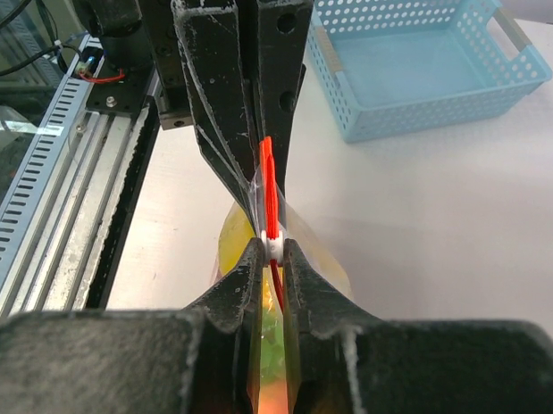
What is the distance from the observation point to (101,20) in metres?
0.39

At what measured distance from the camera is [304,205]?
17.22 inches

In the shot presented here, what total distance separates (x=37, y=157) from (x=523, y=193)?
0.64 metres

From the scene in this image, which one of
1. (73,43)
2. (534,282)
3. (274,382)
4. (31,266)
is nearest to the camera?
(274,382)

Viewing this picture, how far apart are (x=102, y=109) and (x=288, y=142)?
1.296ft

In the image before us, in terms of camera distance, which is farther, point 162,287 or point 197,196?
point 197,196

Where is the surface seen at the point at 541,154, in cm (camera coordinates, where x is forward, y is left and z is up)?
(50.3, -38.8, 7.7)

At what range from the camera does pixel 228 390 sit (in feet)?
0.19

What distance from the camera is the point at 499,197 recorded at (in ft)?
1.53

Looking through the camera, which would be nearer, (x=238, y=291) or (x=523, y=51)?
(x=238, y=291)

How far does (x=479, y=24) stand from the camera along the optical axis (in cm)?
53.7

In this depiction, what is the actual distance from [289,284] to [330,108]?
43.7cm

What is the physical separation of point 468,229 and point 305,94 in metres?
0.29

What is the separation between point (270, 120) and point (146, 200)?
311mm

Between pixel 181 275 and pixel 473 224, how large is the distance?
367mm

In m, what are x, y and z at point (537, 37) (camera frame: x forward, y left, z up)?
(0.614, -0.465, 0.302)

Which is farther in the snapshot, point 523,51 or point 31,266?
point 523,51

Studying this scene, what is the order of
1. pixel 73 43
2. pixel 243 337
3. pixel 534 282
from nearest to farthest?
pixel 243 337 < pixel 534 282 < pixel 73 43

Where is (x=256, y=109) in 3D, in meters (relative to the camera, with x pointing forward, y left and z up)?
(0.154, 0.009, 0.043)

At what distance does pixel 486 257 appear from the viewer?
428 mm

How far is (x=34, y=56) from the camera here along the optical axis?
49.7 centimetres

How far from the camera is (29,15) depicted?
0.79 meters

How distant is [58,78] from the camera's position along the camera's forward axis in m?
0.97
